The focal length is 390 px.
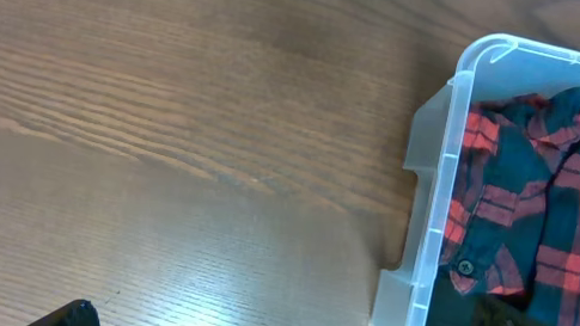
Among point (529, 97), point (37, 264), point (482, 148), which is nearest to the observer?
point (482, 148)

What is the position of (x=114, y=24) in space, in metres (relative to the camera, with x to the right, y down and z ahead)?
(-0.178, -0.140, 0.390)

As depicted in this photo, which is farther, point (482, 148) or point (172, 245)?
point (172, 245)

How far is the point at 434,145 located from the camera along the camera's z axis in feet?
1.028

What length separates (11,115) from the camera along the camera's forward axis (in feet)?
1.238

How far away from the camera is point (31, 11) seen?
38.6cm

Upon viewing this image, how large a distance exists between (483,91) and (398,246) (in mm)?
165

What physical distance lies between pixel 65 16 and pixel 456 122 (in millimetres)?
380

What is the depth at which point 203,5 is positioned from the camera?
398 mm

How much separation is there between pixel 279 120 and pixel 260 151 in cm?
3.7

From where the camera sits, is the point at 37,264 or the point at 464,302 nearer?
the point at 464,302

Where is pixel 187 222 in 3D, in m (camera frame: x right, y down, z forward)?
(-0.103, 0.060, 0.381)

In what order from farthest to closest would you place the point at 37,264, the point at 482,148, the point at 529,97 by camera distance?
the point at 37,264 > the point at 529,97 > the point at 482,148

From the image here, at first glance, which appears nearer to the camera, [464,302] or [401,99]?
[464,302]

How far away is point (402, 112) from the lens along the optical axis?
1.323ft

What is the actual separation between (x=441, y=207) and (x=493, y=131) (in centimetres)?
7.3

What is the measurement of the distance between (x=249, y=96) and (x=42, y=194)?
229 millimetres

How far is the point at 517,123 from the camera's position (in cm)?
29.4

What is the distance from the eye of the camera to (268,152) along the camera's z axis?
0.392 m

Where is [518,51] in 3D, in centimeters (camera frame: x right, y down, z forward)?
(15.5, -7.5, 27.2)

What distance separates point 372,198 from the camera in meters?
0.395

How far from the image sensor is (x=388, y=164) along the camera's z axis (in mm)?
399

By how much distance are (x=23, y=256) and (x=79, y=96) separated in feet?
0.555
